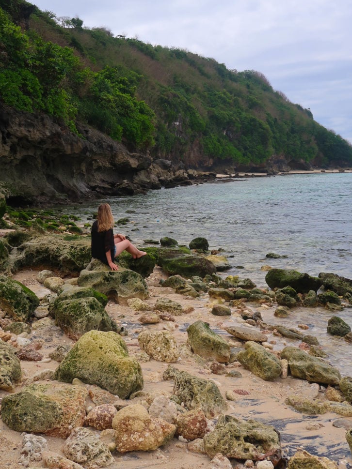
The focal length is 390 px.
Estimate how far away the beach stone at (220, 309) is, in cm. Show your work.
Edge pixels: (211, 311), (231, 310)
Actual size ≈ 34.3 cm
Apparent size = √((231 − 211)² + (311 − 310)²) = 20 px
Depth = focal length × actual size / apparent size = 390 × 34.3 / 20 = 668.8 cm
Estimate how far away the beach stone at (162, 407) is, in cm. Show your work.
Edge pixels: (150, 404), (177, 413)
Actual size ≈ 21.0 cm
Apparent size = √((177 − 150)² + (413 − 404)²) = 28 px
Depth = focal length × actual size / apparent size = 390 × 21.0 / 28 = 292.5 cm
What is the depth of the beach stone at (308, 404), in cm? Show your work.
Edge pixels: (285, 400), (326, 411)
Actual size ≈ 39.5 cm
Apparent size = √((326 − 285)² + (411 − 400)²) = 42 px
Depth = focal length × actual size / apparent size = 390 × 39.5 / 42 = 366.8 cm
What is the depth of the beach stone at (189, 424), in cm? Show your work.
Edge pixels: (175, 424), (207, 424)
Actual size ≈ 22.3 cm
Apparent size = 207 − 175 = 32 px
Depth = focal length × actual size / apparent size = 390 × 22.3 / 32 = 271.8 cm
